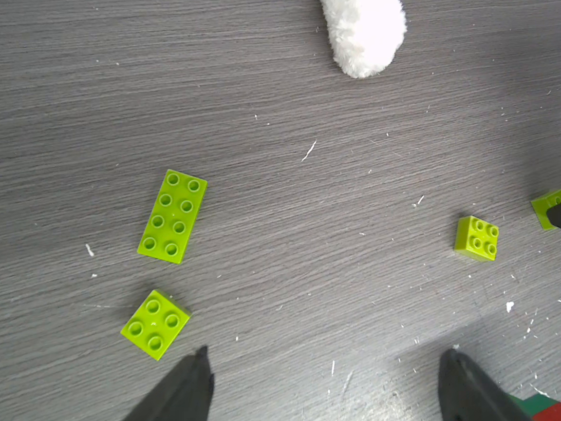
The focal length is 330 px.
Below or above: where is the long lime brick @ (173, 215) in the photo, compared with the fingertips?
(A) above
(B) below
(A)

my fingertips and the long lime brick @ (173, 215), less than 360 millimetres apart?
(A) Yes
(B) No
(A)

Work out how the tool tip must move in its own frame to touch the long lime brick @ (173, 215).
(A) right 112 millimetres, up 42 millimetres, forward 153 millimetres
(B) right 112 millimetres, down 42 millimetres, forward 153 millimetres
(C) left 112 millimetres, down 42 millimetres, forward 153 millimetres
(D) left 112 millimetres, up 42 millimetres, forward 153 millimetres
(C)

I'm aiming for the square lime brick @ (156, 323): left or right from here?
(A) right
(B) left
(B)

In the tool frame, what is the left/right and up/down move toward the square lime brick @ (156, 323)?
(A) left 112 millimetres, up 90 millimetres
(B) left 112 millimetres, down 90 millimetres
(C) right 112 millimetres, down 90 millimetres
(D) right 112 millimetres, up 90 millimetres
(B)

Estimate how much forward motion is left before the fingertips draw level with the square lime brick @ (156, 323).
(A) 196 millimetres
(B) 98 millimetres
(B)

